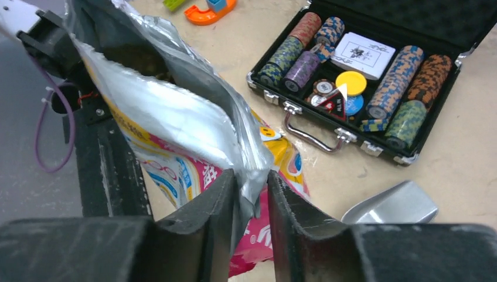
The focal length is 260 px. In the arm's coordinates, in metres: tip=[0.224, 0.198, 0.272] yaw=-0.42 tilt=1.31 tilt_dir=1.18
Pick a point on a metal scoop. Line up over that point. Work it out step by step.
Metal scoop: at (402, 205)
Spot straight below the gripper: (250, 189)
Gap right in the picture ≈ 0.180 m
Gap up in the picture ≈ 0.042 m (measured in the arm's xy plane; from this camera angle, the point appears below the landing spot)
Picture right, in the arm's axes = (cos(yaw), sin(yaw)) = (cos(-0.42), sin(-0.42)) = (0.913, -0.408)
Picture up, in the arm's axes = (-sin(yaw), cos(yaw)) = (0.408, 0.913)
Move = gap right * picture right + gap up * picture up = 0.180 * (0.913, -0.408) + 0.042 * (0.408, 0.913) = (0.181, -0.035) m
Target = tip + move = (0.224, 0.198) + (0.181, -0.035) = (0.405, 0.163) m
Length of the move = sqrt(0.181^2 + (-0.035)^2) = 0.184 m
Lined up to begin with (within 0.02 m)? 0.184 >= 0.02, so no
